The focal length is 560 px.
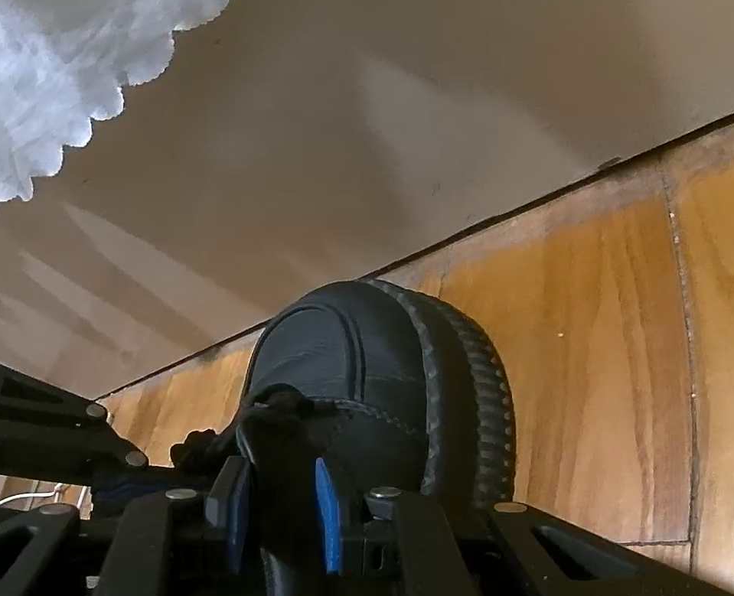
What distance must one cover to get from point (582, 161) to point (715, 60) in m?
0.088

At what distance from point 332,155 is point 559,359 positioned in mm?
153

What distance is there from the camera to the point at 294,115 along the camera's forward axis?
275 mm

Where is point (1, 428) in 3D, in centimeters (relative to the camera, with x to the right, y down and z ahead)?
(-12.3, 4.3, 16.0)

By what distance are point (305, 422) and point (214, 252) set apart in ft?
0.711

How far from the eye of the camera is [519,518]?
0.296ft

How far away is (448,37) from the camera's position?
0.736 ft

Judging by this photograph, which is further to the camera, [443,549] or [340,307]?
[340,307]

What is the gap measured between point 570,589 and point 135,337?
1.712ft

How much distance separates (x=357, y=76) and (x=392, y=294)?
0.334ft

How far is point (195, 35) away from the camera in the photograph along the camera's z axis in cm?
23.9

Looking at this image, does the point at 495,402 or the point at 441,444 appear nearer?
the point at 441,444

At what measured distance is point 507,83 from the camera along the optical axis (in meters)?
0.238

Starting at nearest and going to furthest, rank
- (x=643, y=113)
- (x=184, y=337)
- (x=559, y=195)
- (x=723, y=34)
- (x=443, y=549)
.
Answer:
(x=443, y=549), (x=723, y=34), (x=643, y=113), (x=559, y=195), (x=184, y=337)

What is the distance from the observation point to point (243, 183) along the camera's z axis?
1.060 ft

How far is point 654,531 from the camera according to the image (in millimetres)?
168

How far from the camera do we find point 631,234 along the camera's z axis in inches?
9.46

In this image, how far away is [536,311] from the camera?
26.2cm

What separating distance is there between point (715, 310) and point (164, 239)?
1.106 ft

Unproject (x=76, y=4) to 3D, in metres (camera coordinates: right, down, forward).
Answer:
(-0.119, -0.130, 0.198)

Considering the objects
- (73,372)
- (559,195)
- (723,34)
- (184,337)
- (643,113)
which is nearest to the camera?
(723,34)

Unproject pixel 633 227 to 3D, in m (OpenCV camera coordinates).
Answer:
(0.123, -0.034, 0.241)

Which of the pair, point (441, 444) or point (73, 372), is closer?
point (441, 444)
